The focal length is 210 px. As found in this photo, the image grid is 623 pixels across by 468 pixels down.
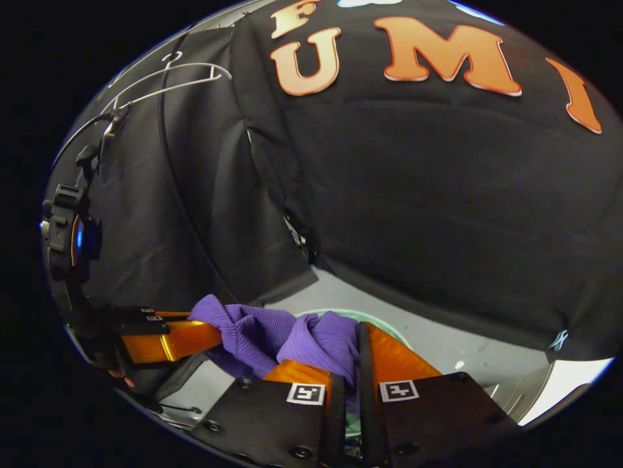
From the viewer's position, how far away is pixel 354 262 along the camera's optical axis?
3.288ft

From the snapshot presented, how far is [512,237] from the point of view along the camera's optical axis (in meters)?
0.383

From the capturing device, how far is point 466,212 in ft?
1.550

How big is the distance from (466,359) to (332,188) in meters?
1.011

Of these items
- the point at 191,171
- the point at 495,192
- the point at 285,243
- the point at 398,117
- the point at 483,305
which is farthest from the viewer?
the point at 285,243

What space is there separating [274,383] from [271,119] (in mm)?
990

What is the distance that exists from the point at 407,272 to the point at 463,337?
1.486ft

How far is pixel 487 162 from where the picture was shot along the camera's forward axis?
14.17 inches

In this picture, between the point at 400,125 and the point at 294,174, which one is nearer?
the point at 400,125

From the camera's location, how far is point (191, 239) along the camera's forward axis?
2.950ft

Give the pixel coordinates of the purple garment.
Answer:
(318,338)

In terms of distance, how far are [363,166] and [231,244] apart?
767 millimetres

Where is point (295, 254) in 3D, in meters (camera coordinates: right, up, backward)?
(-0.098, -0.139, -1.247)

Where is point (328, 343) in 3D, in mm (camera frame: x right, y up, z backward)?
(7, -68, -99)

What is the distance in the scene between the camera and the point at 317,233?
108.4cm

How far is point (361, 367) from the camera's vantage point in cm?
7.9

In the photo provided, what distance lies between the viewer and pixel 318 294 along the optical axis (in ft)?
3.808

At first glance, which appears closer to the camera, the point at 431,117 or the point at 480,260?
the point at 431,117
